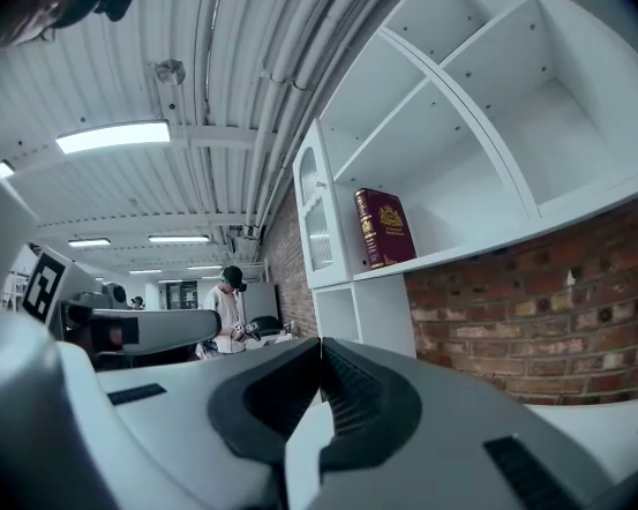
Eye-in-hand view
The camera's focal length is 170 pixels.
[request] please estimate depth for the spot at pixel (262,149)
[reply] 139.9 cm
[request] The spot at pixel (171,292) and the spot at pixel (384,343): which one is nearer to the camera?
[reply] the spot at pixel (384,343)
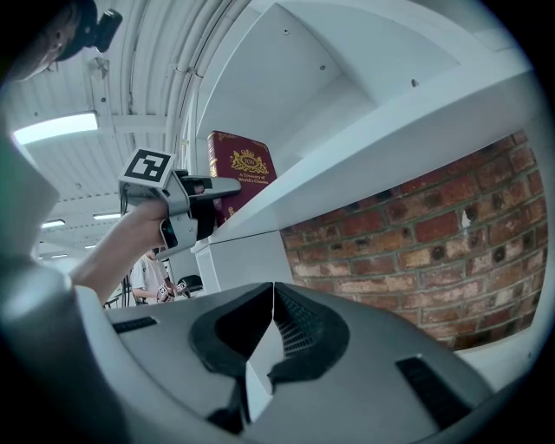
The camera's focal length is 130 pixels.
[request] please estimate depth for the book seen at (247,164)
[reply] 28.0 cm
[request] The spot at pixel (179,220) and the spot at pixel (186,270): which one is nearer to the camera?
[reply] the spot at pixel (179,220)
